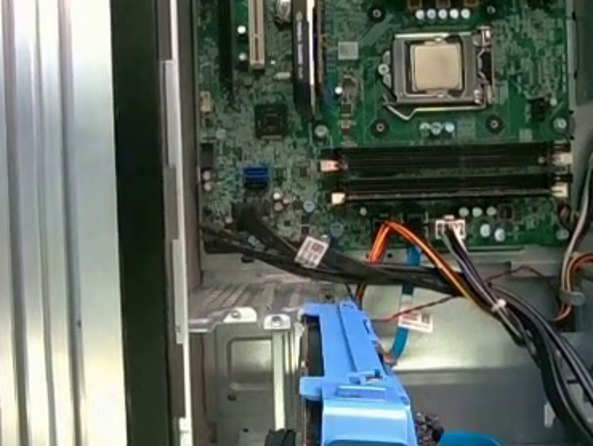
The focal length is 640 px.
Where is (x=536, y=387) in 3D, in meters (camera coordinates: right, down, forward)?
(0.166, 0.114, 0.437)

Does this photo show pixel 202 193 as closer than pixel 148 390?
No

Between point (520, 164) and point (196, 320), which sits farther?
point (520, 164)

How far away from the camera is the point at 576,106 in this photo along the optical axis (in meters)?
0.421

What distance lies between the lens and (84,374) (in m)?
0.448

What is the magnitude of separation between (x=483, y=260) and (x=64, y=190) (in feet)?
0.955

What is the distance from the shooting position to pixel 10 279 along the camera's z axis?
448 millimetres

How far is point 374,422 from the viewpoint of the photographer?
0.434ft

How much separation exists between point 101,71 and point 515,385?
1.180 feet

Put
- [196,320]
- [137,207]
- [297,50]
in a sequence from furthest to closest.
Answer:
1. [297,50]
2. [196,320]
3. [137,207]

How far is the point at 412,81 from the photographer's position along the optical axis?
0.408 meters

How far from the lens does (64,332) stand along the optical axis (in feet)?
1.469

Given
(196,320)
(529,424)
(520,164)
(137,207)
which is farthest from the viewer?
(529,424)

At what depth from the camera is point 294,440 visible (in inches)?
5.87

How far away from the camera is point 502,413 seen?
43.8 centimetres

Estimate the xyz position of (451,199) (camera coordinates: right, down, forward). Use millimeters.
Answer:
(100, -15, 409)

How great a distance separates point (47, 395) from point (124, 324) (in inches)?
8.81

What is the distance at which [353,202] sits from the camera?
0.412 m

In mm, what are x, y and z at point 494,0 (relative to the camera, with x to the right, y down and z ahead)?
(129, -145, 408)

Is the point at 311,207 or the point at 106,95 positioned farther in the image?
the point at 106,95

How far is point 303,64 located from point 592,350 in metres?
0.232

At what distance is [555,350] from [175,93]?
0.789 feet

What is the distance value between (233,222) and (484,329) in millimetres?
188
